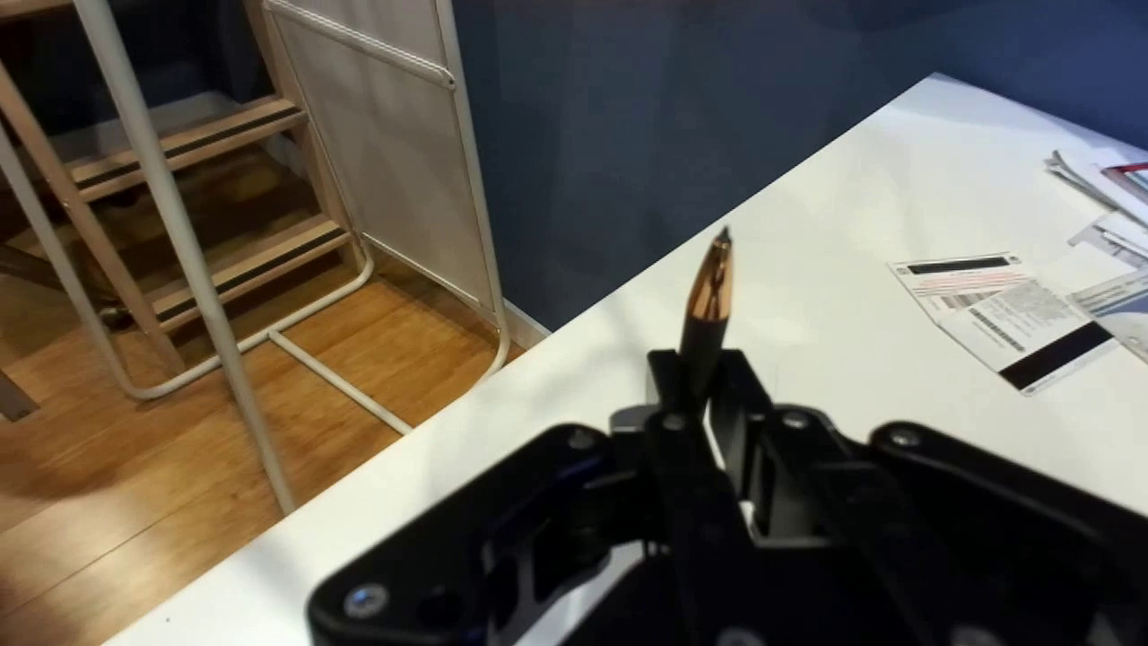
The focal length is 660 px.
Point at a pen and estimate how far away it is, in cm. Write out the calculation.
Pixel: (708, 292)
Edges: (686, 306), (729, 317)
Size in the image = √((729 − 686)² + (317 − 306)²) = 44 px
True size ≈ 1.0 cm
Distance from the camera = focal length × true size ÷ size in the image = 660 × 1.0 ÷ 44 = 15.0 cm
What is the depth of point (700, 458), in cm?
11.3
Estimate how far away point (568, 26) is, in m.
0.842
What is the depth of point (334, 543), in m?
0.229
